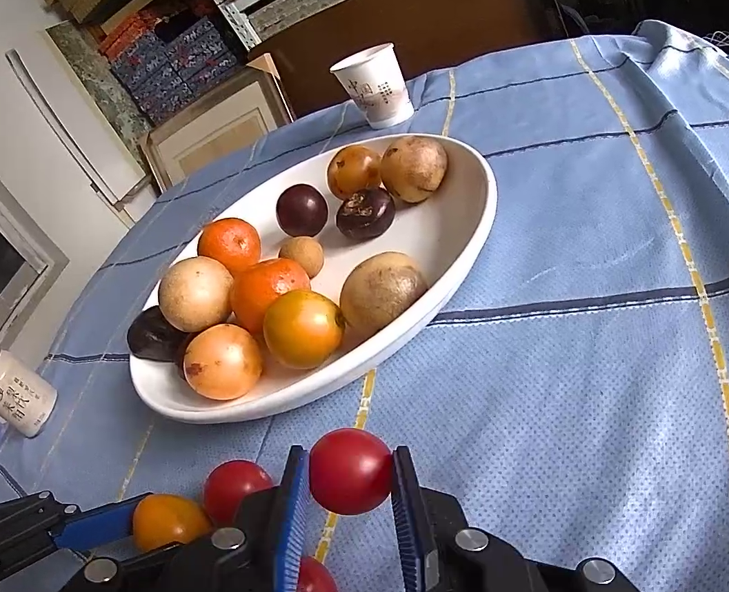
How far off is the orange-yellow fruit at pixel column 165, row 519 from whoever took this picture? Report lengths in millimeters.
146 millimetres.
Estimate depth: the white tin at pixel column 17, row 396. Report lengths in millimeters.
310 millimetres.
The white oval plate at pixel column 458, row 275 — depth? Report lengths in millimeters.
169 millimetres.
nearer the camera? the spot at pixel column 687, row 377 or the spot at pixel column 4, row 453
The spot at pixel column 687, row 377.
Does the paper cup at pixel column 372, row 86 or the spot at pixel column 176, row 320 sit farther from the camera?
The paper cup at pixel column 372, row 86.
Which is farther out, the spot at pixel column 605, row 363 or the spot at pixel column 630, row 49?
The spot at pixel column 630, row 49.
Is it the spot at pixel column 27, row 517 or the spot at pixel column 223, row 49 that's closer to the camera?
The spot at pixel column 27, row 517.
